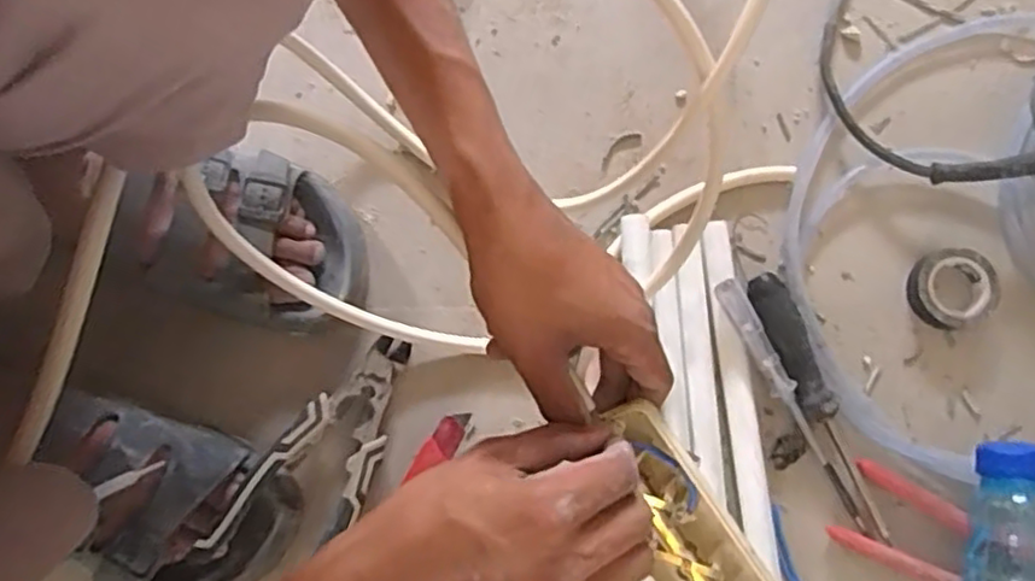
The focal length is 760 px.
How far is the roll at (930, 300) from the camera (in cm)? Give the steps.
Edges: (905, 290), (1000, 290)
True size across the line of sight ≈ 6.7 cm
Size in pixels = 1000 - 905 = 95 px
Distance from the camera = focal length * true size / size in pixels = 760 * 6.7 / 95 = 53.6 cm
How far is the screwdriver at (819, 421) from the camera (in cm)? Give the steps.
Edges: (760, 273), (873, 539)
True size across the line of sight ≈ 19.7 cm
Size in pixels = sqrt((873 - 760)^2 + (539 - 273)^2) = 289 px
Distance from the camera = focal length * true size / size in pixels = 760 * 19.7 / 289 = 51.8 cm
